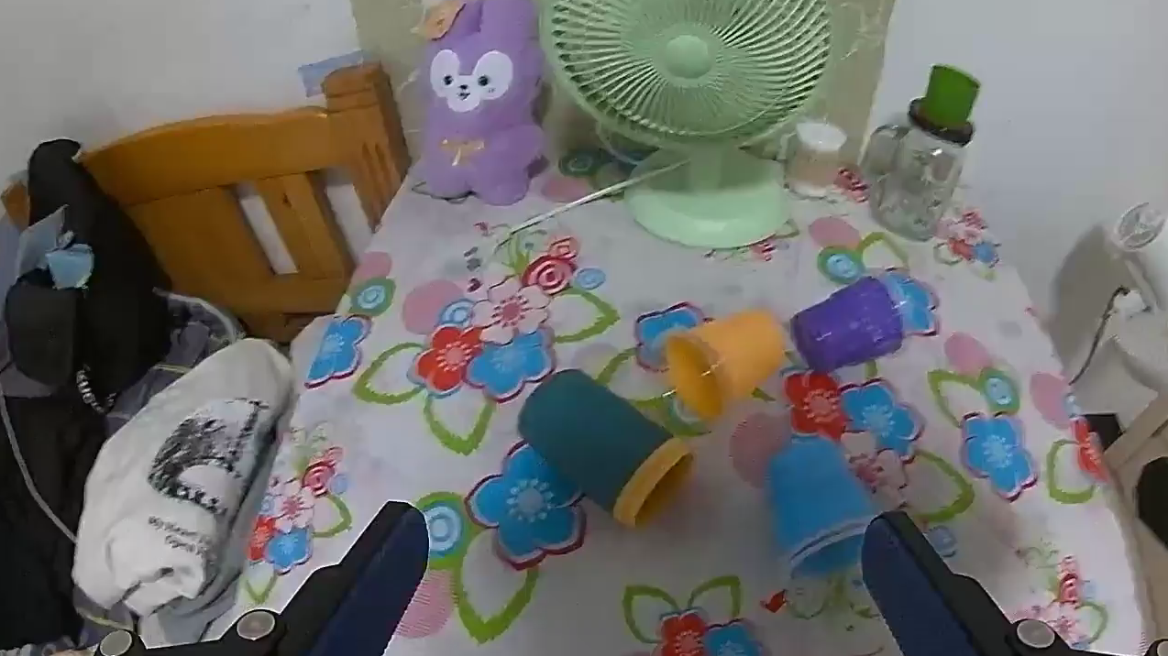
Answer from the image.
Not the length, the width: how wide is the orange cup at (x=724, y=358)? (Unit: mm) 58
